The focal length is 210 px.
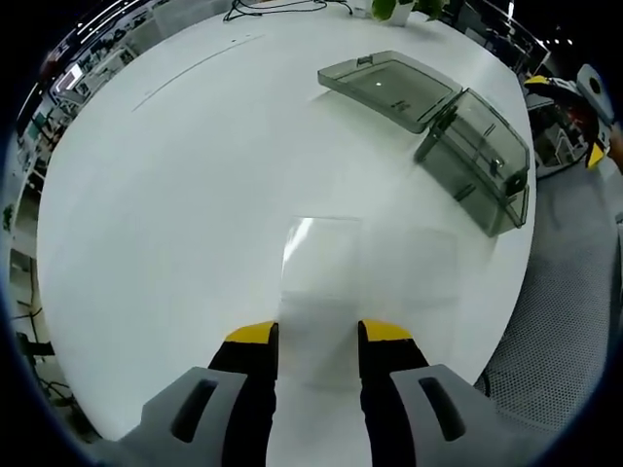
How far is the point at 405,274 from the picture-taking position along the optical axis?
0.136 metres

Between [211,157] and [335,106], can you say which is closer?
[211,157]

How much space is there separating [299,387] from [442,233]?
6.29 inches

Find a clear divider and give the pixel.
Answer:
(324, 249)

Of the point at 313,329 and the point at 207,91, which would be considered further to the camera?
the point at 207,91

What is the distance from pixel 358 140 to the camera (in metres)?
0.168

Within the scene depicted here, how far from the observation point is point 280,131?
0.167 m

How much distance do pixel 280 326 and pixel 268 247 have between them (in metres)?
0.054

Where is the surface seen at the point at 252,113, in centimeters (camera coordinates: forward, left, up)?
(17.5, 6.4, 12.0)

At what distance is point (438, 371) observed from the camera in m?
0.053

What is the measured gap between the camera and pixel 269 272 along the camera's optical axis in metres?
0.132

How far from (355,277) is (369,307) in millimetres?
23

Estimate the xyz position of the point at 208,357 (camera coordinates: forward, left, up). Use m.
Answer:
(0.111, 0.076, -0.089)

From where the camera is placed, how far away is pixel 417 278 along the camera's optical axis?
13.5 cm

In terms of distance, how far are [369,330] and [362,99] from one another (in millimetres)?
177

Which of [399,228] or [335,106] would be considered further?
[335,106]

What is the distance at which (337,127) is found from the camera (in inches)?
6.75

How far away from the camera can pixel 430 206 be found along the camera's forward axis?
0.500 feet
